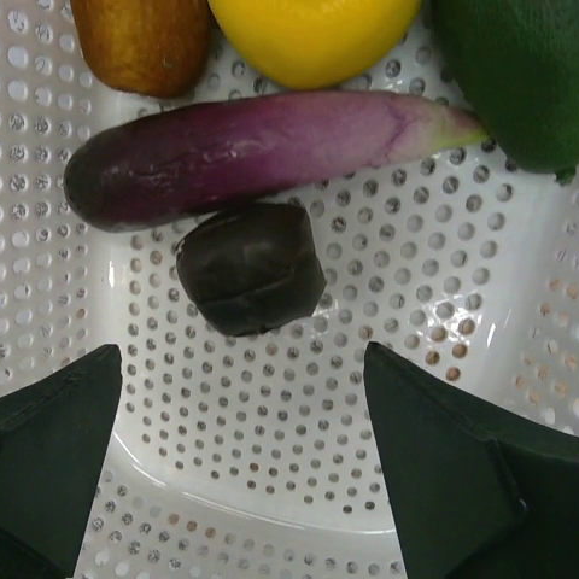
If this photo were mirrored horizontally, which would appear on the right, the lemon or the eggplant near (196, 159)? the eggplant
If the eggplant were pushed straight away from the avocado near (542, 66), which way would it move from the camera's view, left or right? left
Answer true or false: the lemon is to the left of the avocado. true
